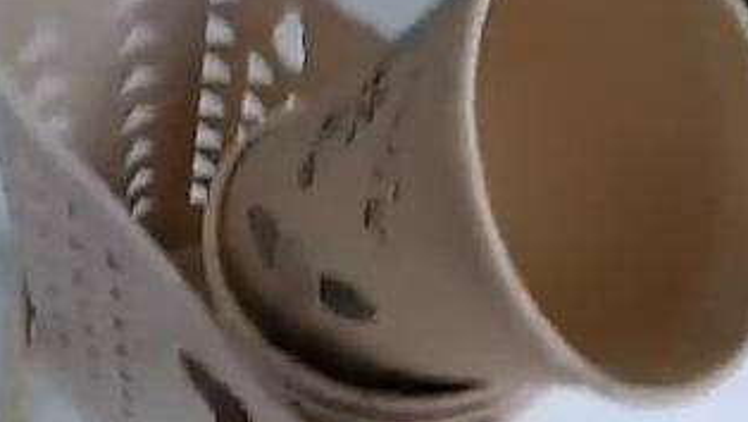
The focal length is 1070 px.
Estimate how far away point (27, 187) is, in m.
0.255
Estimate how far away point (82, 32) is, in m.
0.268
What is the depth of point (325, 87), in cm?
27.7
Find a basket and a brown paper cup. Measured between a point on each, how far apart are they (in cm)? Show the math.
Basket: at (136, 29), depth: about 28.1 cm
Brown paper cup: at (539, 199), depth: about 21.7 cm
Offset in the image plane: about 11.2 cm
Depth offset = 28.1 - 21.7 = 6.4 cm
Straight-line distance = sqrt(offset in the image plane^2 + depth offset^2) = sqrt(11.2^2 + 6.4^2) = 12.9 cm
